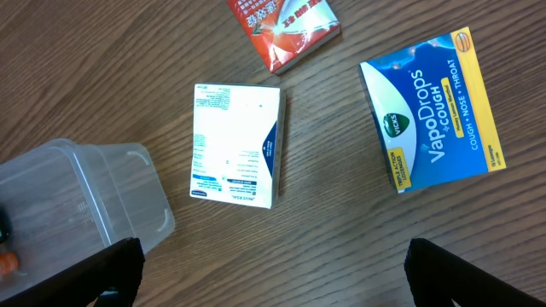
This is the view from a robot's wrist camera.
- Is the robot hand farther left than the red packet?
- yep
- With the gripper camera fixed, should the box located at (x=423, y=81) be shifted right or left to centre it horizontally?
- left
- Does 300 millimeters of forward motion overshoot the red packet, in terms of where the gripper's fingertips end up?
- yep
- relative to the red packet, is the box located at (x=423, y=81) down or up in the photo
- down
